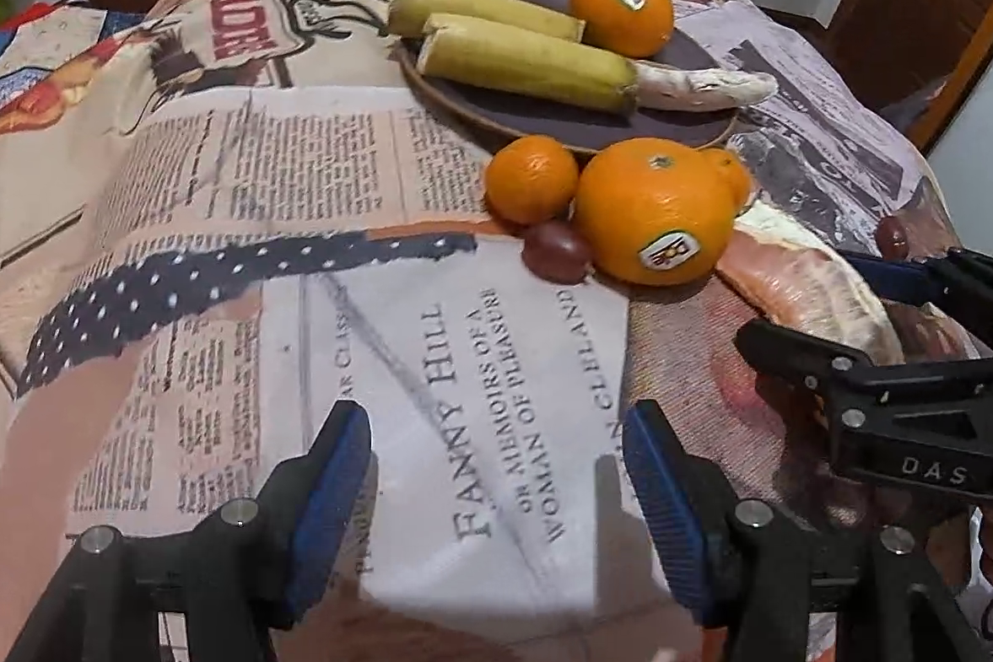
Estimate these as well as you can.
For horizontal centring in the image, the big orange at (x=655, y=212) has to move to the left.
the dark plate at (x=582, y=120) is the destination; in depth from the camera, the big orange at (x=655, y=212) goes farther
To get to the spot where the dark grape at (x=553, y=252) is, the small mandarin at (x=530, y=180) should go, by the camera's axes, 0.8 centimetres to the right, 2.8 centimetres down and 0.7 centimetres back.
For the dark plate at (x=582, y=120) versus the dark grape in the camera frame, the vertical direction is up.
